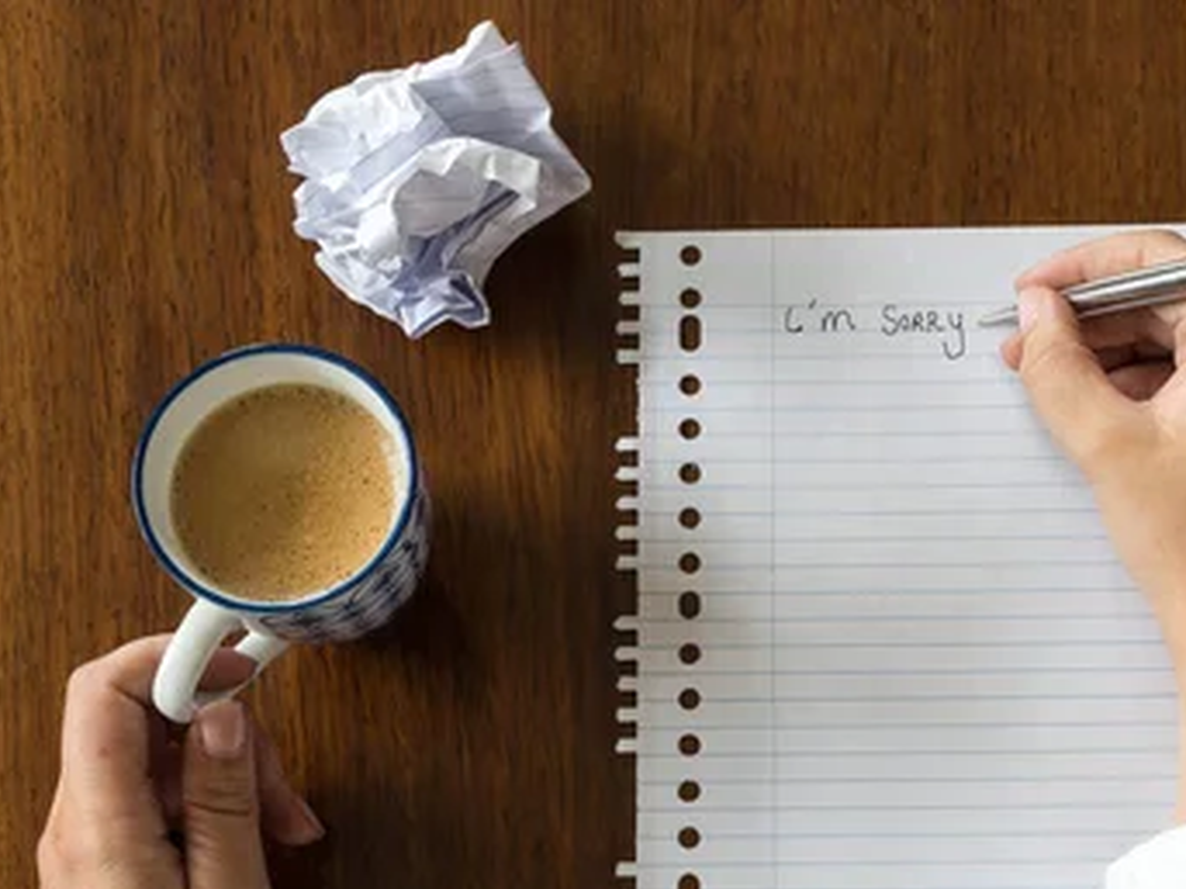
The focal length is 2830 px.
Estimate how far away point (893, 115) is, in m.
0.806
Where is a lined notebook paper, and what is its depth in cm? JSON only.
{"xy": [918, 762], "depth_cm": 78.6}
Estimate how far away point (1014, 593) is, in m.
0.792
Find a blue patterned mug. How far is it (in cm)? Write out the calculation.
Pixel: (309, 607)
Opposite edges: (240, 690), (302, 347)
Size in the image = √((302 - 240)² + (690 - 347)²) = 349 px
Real size ≈ 9.1 cm
Depth = focal length × real size / size in the image = 2830 × 9.1 / 349 = 73.8 cm
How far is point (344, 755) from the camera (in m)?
0.779
